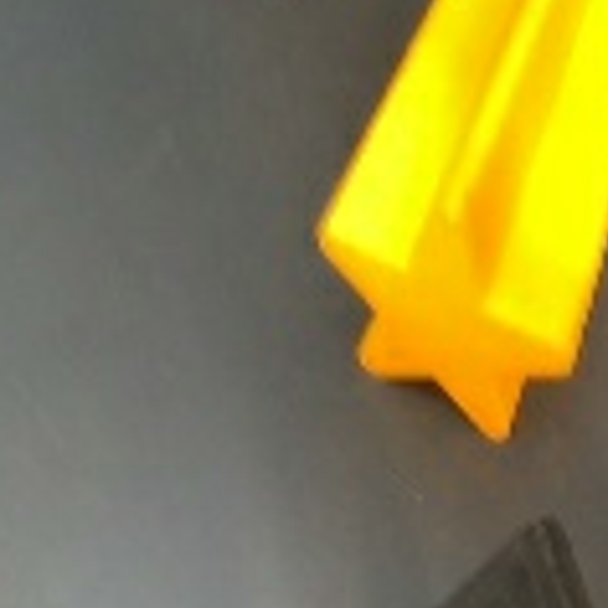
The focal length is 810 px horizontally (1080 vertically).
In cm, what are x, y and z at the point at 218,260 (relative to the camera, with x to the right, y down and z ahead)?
(-2.0, -0.8, 20.3)

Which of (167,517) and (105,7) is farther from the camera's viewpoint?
(105,7)

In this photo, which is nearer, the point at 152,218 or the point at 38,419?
the point at 38,419

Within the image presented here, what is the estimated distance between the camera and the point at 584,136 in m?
0.167

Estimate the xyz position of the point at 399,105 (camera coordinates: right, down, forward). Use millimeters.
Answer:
(21, -32, 174)

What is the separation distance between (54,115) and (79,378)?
0.211 feet

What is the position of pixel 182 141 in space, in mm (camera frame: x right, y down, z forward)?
(-32, -33, 220)

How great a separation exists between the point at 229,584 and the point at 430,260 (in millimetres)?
64

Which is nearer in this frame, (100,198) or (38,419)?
(38,419)

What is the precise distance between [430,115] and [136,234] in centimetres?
7.9

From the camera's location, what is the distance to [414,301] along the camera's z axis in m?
0.161

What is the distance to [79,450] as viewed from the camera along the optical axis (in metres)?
0.183

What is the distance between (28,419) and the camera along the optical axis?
0.187 metres

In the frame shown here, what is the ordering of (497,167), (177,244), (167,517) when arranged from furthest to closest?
(177,244) > (167,517) > (497,167)

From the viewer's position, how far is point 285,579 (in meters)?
0.167

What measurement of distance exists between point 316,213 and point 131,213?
0.153 feet

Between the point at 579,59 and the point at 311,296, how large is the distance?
0.075 metres

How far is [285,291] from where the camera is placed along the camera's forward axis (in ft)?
0.648

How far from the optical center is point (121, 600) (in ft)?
0.551

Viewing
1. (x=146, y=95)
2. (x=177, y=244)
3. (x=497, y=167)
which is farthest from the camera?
(x=146, y=95)

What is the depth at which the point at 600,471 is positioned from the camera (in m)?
0.172

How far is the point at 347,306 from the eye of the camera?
0.194 m

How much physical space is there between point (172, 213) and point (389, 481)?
0.254 ft
